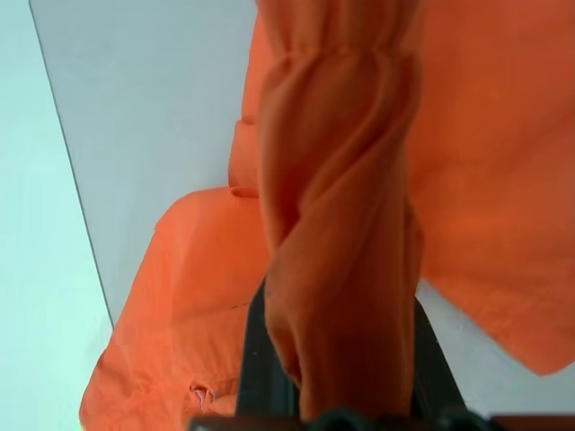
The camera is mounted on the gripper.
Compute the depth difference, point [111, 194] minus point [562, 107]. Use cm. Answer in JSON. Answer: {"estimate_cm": 14.5}
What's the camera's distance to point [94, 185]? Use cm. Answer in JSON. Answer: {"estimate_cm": 29.6}
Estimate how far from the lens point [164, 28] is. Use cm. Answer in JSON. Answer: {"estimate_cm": 27.1}
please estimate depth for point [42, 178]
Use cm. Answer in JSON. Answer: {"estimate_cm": 32.3}
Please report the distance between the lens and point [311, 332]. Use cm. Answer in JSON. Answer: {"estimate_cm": 6.5}
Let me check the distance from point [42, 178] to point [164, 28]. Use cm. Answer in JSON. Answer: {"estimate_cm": 17.7}
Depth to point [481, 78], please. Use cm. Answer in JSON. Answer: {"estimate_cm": 14.8}
